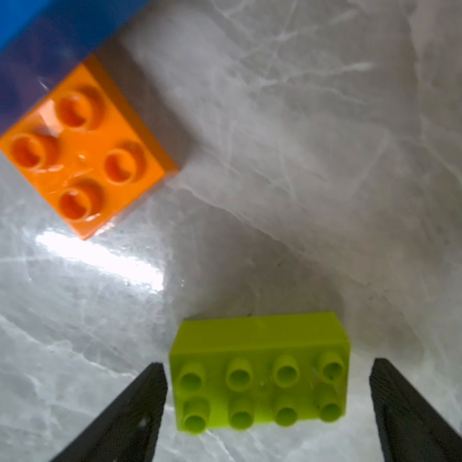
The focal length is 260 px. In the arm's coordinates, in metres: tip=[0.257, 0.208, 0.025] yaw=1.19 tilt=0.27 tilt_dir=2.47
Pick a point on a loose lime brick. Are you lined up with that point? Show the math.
Loose lime brick: pixel (260, 386)
Where the gripper would land: (263, 378)
Offset right in the image ≈ -0.001 m
Offset up in the image ≈ 0.000 m
Image right, in the arm's axes = (cos(yaw), sin(yaw)) = (cos(1.19), sin(1.19)) = (0.372, 0.928)
Image up, in the arm's axes = (-sin(yaw), cos(yaw)) = (-0.928, 0.372)
Move = offset right × image right + offset up × image up = -0.001 × (0.372, 0.928) + 0.000 × (-0.928, 0.372) = (0.000, -0.001) m
Target = tip + move = (0.257, 0.208) + (0.000, -0.001) = (0.257, 0.207) m
Distance to move = √(0.000² + (-0.001)²) = 0.001 m
Lined up (within 0.02 m)? 0.001 < 0.02, so yes
